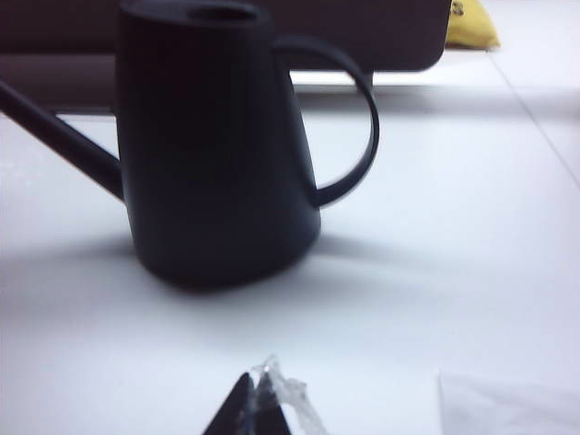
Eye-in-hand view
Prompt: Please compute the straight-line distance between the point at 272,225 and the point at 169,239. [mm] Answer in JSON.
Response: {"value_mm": 68}

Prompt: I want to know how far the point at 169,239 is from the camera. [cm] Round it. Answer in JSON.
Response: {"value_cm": 28}

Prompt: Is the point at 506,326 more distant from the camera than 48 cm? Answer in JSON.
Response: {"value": false}

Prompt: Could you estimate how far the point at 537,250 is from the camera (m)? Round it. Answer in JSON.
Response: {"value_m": 0.31}

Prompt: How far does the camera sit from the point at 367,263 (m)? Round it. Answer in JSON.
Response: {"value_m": 0.31}

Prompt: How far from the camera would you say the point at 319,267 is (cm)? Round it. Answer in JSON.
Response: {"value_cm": 31}

